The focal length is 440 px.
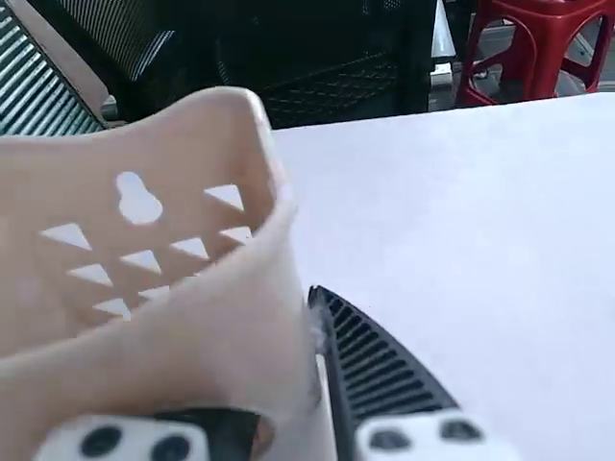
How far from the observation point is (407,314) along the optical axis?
240 mm

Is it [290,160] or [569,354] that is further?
[290,160]

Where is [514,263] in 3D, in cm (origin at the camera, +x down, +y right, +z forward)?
(2.2, 11.8, 24.3)

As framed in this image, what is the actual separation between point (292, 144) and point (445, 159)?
112 mm

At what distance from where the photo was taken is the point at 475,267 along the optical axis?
9.73 inches

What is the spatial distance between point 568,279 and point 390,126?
0.155 metres

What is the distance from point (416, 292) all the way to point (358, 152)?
11.6 centimetres

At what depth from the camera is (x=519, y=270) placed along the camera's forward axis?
9.48 inches

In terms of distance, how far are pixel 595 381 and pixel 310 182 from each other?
0.644ft

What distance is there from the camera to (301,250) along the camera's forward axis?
0.900 feet

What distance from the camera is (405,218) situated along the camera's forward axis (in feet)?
0.906

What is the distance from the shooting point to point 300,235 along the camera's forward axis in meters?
0.281

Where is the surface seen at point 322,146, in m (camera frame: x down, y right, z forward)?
(-0.058, 0.015, 0.325)

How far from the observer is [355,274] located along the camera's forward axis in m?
0.260

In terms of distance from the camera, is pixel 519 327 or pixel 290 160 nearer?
pixel 519 327

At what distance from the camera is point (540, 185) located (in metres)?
0.267

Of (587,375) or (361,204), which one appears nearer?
(587,375)

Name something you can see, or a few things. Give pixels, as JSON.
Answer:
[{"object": "basket wall", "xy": [164, 289]}, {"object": "red stool", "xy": [538, 49]}]
